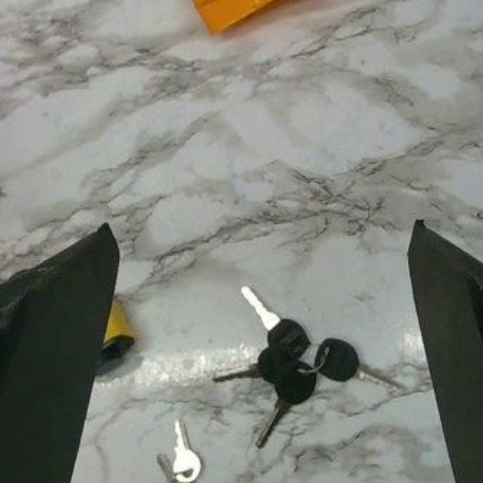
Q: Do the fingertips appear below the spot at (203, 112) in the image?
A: yes
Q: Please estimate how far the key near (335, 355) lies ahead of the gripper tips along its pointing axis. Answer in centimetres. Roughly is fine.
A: 7
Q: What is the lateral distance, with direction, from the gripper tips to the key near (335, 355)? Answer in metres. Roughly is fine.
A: right: 0.04
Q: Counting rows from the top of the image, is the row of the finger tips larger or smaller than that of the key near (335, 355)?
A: smaller
